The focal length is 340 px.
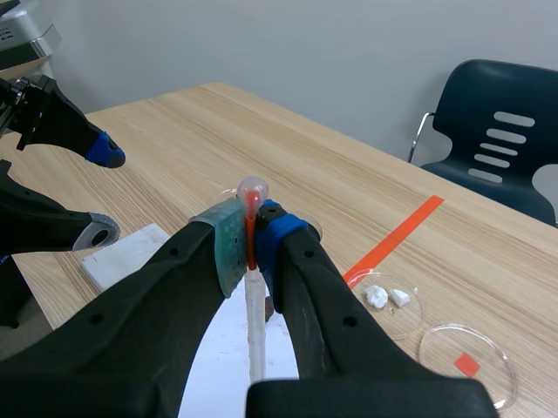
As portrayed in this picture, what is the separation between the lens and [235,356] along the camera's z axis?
33.5 centimetres

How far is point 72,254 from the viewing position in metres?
0.421

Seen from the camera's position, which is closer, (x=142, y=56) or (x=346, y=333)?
(x=346, y=333)

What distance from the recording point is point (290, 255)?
89 mm

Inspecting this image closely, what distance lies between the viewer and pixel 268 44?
3.732 ft

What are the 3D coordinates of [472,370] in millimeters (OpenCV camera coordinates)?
(189, 164, 337)

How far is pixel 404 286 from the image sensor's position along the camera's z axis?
16.51 inches

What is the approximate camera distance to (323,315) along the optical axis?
0.220 ft

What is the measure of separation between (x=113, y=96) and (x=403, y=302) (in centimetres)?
133.5

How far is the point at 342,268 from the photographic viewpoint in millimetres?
435

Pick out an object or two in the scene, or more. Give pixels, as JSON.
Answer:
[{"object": "dropper", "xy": [255, 323]}]

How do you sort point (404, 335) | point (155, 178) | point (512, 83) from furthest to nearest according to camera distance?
point (512, 83), point (155, 178), point (404, 335)

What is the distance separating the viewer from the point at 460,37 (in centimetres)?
103.9

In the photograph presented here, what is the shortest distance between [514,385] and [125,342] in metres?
0.398

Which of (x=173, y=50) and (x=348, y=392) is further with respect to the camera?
(x=173, y=50)

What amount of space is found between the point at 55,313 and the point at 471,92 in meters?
1.150

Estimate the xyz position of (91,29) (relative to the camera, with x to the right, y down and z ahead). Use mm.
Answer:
(-678, -625, 1179)

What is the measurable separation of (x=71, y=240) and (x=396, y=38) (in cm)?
113.0
